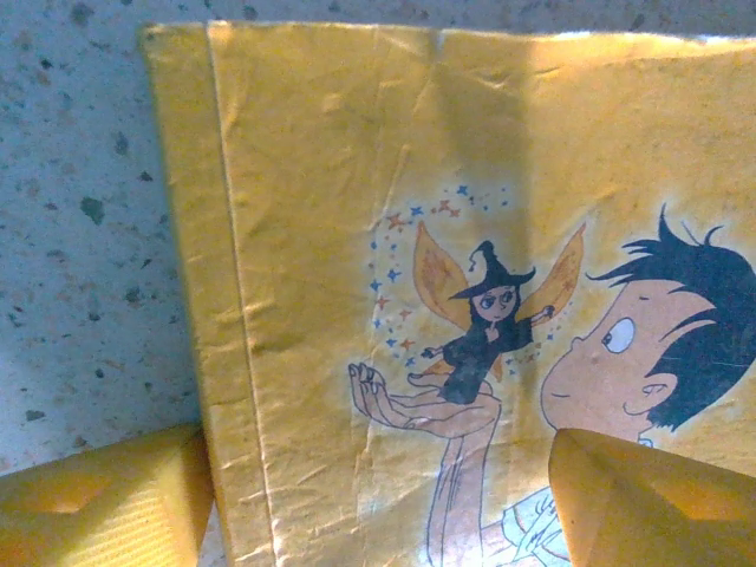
Based on this wrist cam shot, is the yellow book at (x=463, y=245) left of where the TCP is now?
Options: Yes | No
No
Please tell me how far I should go up or down in the end effector's frame to center on the yellow book at (x=463, y=245).
Options: 4.4cm up | 4.4cm down
4.4cm up
